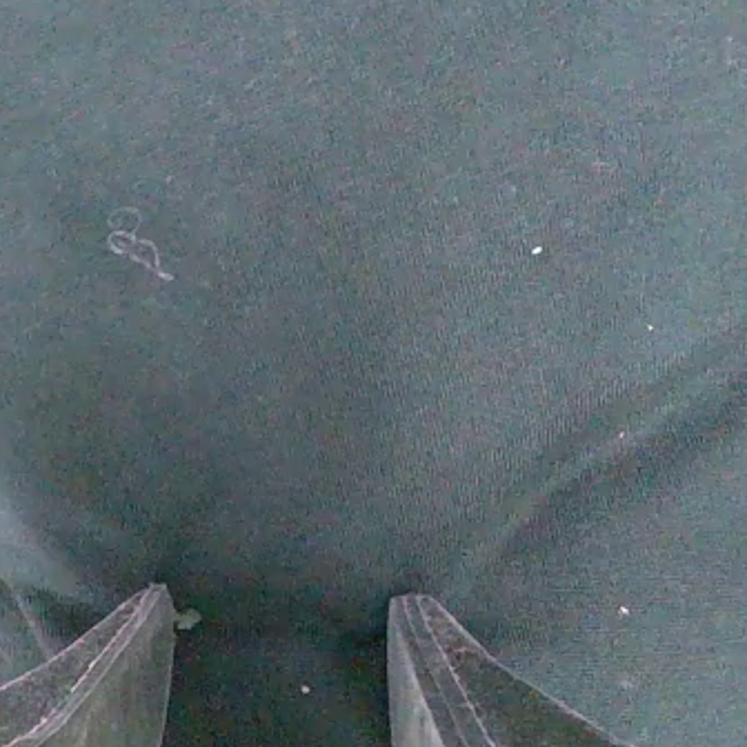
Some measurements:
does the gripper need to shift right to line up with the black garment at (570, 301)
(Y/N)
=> Y.
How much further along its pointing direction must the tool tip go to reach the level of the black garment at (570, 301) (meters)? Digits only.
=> 0.028
